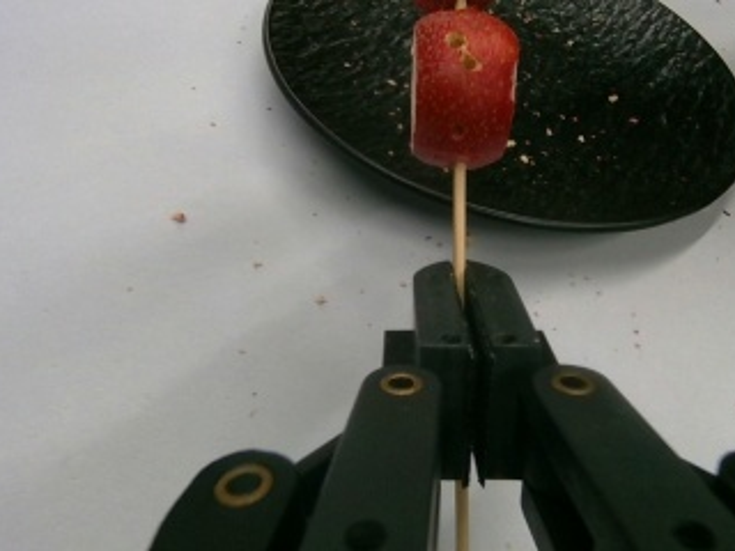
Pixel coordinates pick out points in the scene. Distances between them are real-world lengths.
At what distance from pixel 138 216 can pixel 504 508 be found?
0.465 feet

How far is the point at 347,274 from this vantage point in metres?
0.163

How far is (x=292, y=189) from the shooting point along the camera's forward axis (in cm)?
18.2

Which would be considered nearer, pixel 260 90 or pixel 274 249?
pixel 274 249

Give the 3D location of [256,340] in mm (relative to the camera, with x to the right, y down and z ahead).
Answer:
(-32, 19, 148)

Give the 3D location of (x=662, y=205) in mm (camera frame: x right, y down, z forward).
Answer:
(102, -24, 164)

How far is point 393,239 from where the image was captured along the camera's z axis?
17.3cm

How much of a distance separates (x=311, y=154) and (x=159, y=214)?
0.192ft

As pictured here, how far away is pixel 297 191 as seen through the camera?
0.597 feet

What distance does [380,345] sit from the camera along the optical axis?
15.0cm

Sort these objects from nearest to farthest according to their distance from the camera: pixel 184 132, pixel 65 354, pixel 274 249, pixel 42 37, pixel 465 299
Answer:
pixel 465 299 < pixel 65 354 < pixel 274 249 < pixel 184 132 < pixel 42 37

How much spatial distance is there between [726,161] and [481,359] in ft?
0.548

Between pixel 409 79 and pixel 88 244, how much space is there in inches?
5.37

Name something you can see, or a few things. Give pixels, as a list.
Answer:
- thin wooden skewer (460, 216)

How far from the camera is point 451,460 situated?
7.8 cm

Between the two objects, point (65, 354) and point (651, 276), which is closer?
point (65, 354)

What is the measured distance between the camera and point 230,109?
0.668 ft

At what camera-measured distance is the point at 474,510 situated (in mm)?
120
